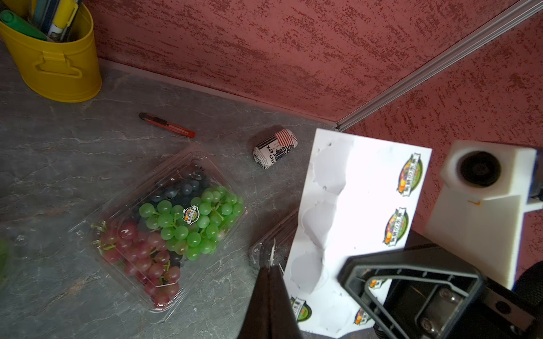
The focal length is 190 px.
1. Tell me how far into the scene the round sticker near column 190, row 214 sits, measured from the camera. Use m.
0.272 m
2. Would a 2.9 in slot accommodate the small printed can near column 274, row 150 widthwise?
yep
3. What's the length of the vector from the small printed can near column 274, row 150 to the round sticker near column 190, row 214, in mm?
268 mm
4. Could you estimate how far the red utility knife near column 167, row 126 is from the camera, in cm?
37.7 cm
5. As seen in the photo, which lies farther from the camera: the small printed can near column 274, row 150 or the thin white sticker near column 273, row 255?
the small printed can
